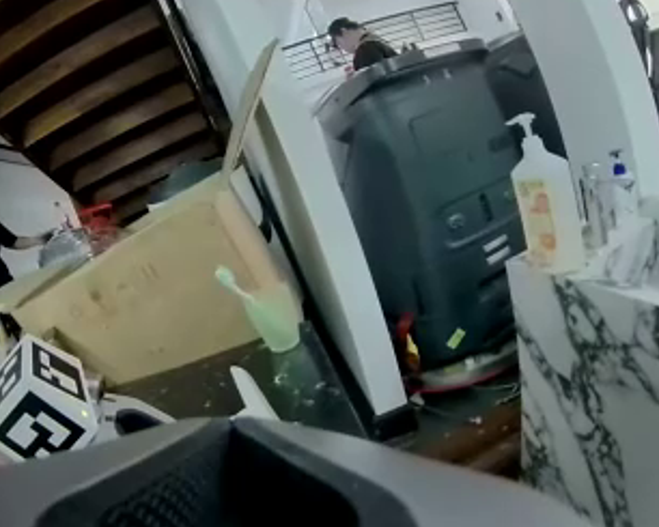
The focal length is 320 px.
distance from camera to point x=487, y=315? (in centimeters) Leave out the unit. 103.1
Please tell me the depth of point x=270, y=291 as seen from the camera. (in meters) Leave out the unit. 0.529
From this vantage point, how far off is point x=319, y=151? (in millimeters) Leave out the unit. 770
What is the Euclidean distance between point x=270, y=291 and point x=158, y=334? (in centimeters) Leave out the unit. 23.4
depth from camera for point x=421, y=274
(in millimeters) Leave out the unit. 1011
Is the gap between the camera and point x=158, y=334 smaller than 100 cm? yes
